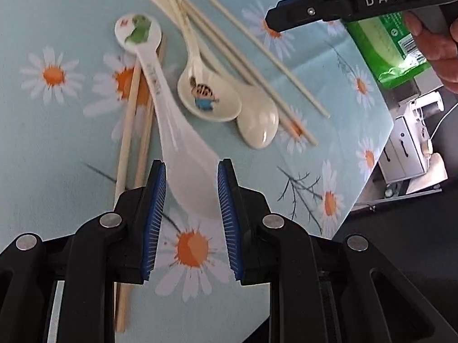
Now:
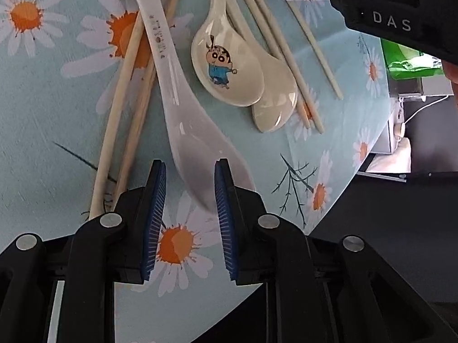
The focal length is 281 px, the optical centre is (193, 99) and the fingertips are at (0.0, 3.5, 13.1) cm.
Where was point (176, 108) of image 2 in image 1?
[171, 130]
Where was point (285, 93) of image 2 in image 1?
[265, 114]
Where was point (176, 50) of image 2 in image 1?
[169, 88]
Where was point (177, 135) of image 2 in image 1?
[172, 150]
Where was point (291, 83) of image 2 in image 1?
[271, 106]
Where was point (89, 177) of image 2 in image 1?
[110, 188]
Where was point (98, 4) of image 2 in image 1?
[104, 65]
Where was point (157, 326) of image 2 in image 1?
[187, 334]
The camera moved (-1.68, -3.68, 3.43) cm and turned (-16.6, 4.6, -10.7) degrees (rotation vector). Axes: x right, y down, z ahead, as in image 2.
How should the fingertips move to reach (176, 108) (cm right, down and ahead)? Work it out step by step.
Same point in image 1: (171, 130)
Lens distortion: small
With the camera's turn undone = (171, 130) rotated by (16.6, -4.6, 10.7) degrees = (150, 41)
Shift in y = 41 − 108 = -67 px
Pixels from centre = 41 − 99 = -58 px
Depth = (focal length × move down − pixels from centre × move ahead) / shift = (281 × (-3.68) − (-58) × 3.43) / (-67) = (-1034.08 − (-198.94)) / (-67) = -835.14 / (-67) = 12.5 cm
Right of the camera = (x − centre x) × depth / focal length = (176 − 193) × 12.5 / 281 = -0.8 cm
Down from the camera = (y − centre y) × depth / focal length = (108 − 99) × 12.5 / 281 = 0.4 cm
From the fingertips = (right, down, depth) − fingertips = (-0.8, 0.4, 12.5) − (0.0, 3.5, 13.1) = (-0.8, -3.1, -0.6) cm
Is that point where the fingertips would close? no
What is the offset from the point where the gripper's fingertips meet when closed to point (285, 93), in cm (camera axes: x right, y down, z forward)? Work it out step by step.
Same point in image 1: (265, 114)
Lens distortion: small
With the camera's turn undone = (265, 114) rotated by (16.6, -4.6, 10.7) degrees = (246, 43)
Shift in y = 43 − 93 = -50 px
Pixels from centre = 43 − 99 = -56 px
Depth = (focal length × move down − pixels from centre × move ahead) / shift = (281 × (-3.68) − (-56) × 3.43) / (-50) = (-1034.08 − (-192.08)) / (-50) = -842 / (-50) = 16.8 cm
Right of the camera ≈ 5.7 cm
Down from the camera ≈ -0.4 cm
From the fingertips = (right, down, depth) − fingertips = (5.7, -0.4, 16.8) − (0.0, 3.5, 13.1) = (5.7, -3.9, 3.7) cm
Is that point where the fingertips would close? no
